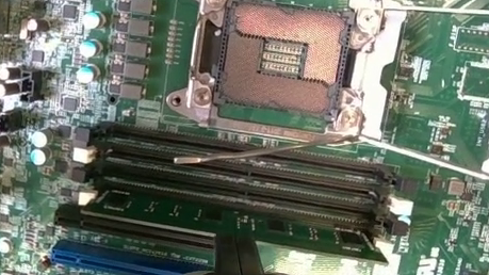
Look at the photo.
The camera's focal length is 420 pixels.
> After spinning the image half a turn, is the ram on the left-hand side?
no
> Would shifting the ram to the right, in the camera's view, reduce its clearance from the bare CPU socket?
yes
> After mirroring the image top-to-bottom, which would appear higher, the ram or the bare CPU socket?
the ram
